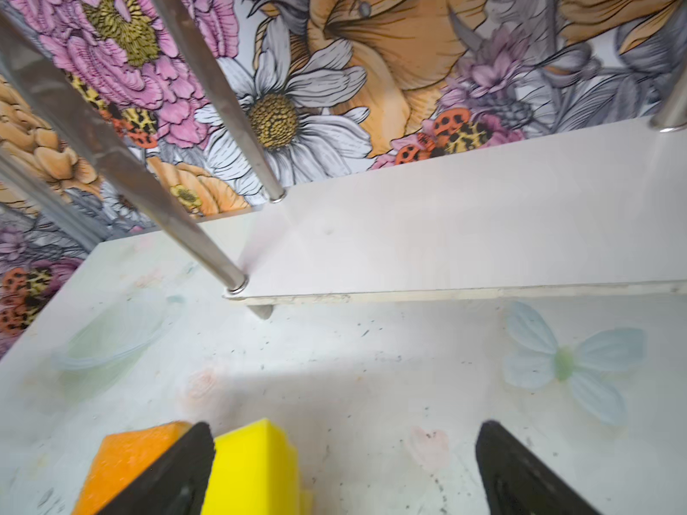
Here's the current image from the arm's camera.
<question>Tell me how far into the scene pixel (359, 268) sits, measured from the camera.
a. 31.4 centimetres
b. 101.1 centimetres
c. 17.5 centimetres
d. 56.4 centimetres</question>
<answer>a.</answer>
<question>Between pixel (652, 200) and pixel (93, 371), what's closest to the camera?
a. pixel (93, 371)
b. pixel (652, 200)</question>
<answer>b.</answer>
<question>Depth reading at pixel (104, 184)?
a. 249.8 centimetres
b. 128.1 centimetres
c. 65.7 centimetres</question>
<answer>c.</answer>
